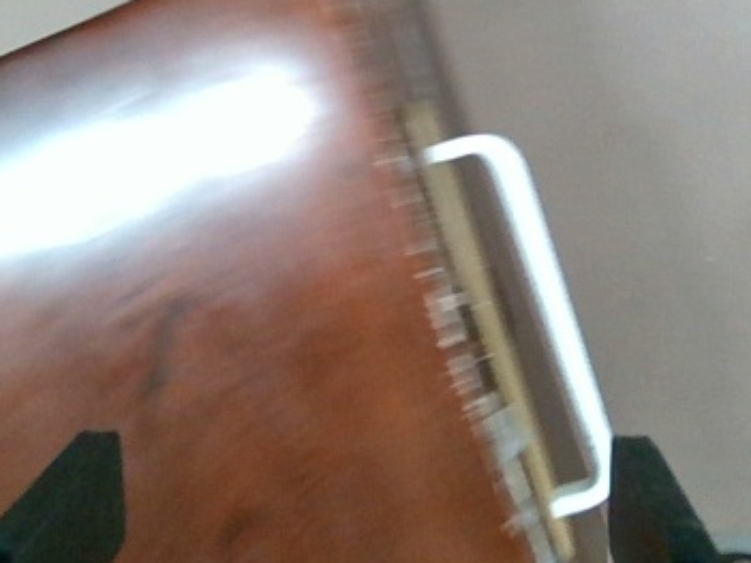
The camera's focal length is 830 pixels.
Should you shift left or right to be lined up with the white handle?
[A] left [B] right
[B] right
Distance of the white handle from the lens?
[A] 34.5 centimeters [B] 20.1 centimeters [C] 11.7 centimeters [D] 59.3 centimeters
[A] 34.5 centimeters
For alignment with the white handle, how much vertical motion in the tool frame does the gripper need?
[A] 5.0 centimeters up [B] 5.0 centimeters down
[A] 5.0 centimeters up
